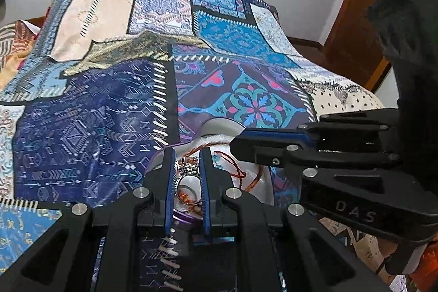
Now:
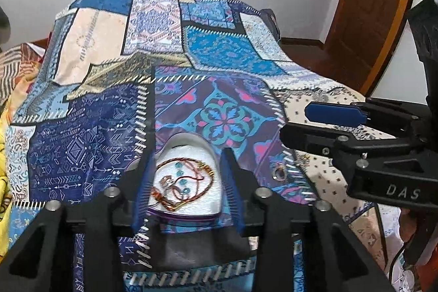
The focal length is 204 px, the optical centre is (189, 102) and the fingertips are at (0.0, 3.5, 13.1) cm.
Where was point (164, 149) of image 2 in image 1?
[195, 138]
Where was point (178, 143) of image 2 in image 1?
[210, 131]
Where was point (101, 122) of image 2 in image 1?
[109, 101]
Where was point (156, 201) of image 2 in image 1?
[184, 204]
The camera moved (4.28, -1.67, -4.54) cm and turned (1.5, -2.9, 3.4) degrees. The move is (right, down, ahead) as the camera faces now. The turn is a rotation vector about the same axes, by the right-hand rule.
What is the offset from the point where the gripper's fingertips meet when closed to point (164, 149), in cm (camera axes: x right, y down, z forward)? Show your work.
Match in image 1: (195, 138)
Lens distortion: small
Corrected for the turn = (195, 138) rotated by (-1.5, 2.9, -3.4) degrees = (208, 143)
Parallax in x = 208 - 164 = 44 px
Pixels from centre = 208 - 189 = 19 px
Depth = (focal length * move right - pixels from centre * move ahead) / parallax = (204 * 4.28 - 19 * (-4.54)) / 44 = (873.12 - (-86.26)) / 44 = 959.38 / 44 = 21.8 cm
Right of the camera = (x - centre x) * depth / focal length = (164 - 189) * 21.8 / 204 = -2.7 cm
Down from the camera = (y - centre y) * depth / focal length = (149 - 102) * 21.8 / 204 = 5.0 cm
Offset = (right, down, depth) - fingertips = (-2.7, 5.0, 21.8) - (0.0, 3.5, 13.1) = (-2.7, 1.5, 8.7) cm
Between the fingers? no
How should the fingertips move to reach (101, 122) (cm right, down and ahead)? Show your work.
Match in image 1: (109, 101)
Lens distortion: too large to triangulate
Depth ≈ 24.5 cm
Right of the camera ≈ -11.4 cm
Down from the camera ≈ 2.5 cm
Offset = (right, down, depth) - fingertips = (-11.4, 2.5, 24.5) - (0.0, 3.5, 13.1) = (-11.4, -1.0, 11.4) cm
Between the fingers? no
